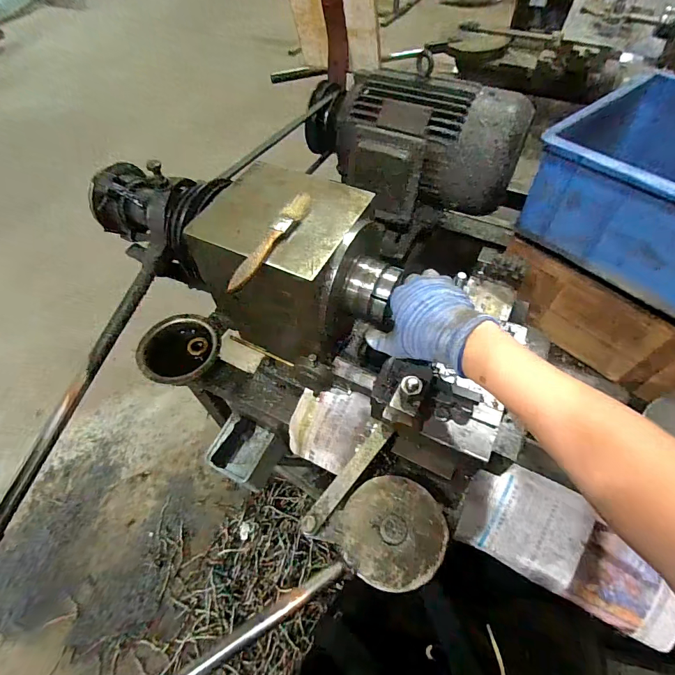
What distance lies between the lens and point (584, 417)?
256 millimetres

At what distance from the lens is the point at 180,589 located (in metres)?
1.113

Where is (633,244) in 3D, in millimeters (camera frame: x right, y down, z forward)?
(369, -116, 484)

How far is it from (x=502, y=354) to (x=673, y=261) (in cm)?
32.3

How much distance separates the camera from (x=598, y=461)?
0.247 meters

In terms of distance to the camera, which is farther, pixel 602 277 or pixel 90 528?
pixel 90 528

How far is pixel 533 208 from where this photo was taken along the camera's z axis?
54.7 centimetres

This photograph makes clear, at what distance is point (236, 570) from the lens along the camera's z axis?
3.659 ft

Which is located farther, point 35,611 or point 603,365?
point 35,611

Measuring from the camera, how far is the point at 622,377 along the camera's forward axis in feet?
2.017

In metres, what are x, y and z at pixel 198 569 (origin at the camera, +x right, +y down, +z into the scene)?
(-0.406, 0.677, 1.135)

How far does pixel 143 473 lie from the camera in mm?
1309

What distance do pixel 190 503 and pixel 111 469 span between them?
0.331 meters

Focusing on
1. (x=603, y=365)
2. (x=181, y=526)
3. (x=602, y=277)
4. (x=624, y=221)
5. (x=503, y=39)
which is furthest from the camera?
(x=181, y=526)

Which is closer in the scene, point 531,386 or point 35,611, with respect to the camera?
point 531,386

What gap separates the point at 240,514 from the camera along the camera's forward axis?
120.7cm

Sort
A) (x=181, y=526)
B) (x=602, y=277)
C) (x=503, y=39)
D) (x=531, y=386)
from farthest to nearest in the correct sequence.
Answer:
(x=181, y=526), (x=503, y=39), (x=602, y=277), (x=531, y=386)

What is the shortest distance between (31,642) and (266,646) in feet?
2.140

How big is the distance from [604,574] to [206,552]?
1048mm

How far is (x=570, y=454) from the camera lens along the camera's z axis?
0.262 metres

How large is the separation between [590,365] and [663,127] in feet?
1.276

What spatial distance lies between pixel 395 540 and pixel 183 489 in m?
1.102

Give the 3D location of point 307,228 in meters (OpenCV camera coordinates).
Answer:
(-0.034, -0.122, 0.433)
